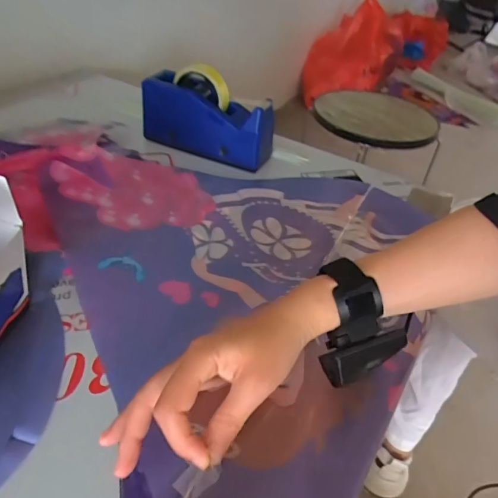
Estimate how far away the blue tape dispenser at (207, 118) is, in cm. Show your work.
Endpoints: (141, 92), (273, 132)
True size ≈ 21.5 cm
Apparent size = sqrt((273 - 141)^2 + (132 - 92)^2) = 138 px
Focal length ≈ 420 px
Distance = focal length * true size / apparent size = 420 * 21.5 / 138 = 65.4 cm
